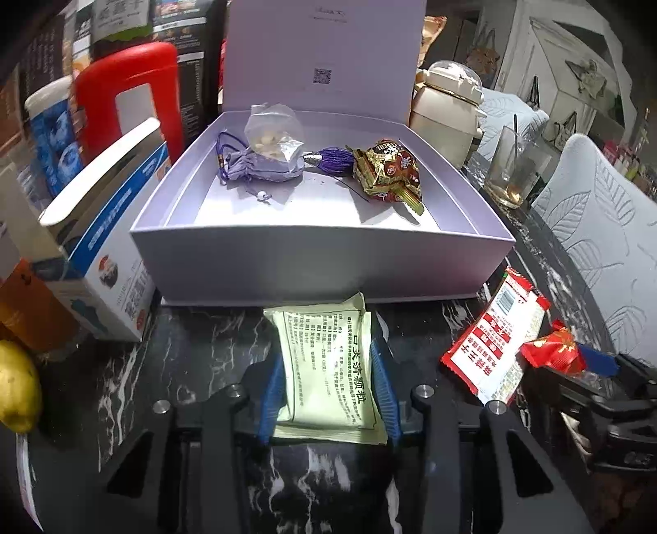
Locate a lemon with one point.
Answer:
[17,390]

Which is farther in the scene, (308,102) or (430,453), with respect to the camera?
(308,102)

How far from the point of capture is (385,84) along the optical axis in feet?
0.740

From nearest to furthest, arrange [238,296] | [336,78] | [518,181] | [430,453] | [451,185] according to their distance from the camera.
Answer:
[430,453], [238,296], [451,185], [336,78], [518,181]

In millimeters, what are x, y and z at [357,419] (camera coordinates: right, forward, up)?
(13, 98, -62)

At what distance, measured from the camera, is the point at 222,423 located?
5.9 cm

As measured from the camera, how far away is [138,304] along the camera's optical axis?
0.372ft

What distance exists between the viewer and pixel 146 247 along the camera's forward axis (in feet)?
0.320

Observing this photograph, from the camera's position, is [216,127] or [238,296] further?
[216,127]

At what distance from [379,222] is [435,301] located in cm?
8.2

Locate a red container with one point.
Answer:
(132, 95)

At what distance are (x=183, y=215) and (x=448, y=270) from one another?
179mm

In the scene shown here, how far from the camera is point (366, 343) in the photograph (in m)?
0.116

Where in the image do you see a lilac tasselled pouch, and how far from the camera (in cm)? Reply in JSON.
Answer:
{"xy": [263, 166], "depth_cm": 20.3}

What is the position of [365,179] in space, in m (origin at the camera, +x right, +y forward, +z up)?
(0.031, 0.195, 0.081)

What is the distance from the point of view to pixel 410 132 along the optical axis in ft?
0.825

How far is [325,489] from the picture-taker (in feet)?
0.276

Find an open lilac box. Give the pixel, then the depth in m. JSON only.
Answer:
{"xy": [320, 263], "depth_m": 0.122}

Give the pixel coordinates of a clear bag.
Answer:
[273, 132]

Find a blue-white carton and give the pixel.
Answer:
(107,247)

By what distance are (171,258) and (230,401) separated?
0.076 metres

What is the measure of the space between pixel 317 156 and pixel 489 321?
217 millimetres

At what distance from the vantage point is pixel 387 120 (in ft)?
0.850
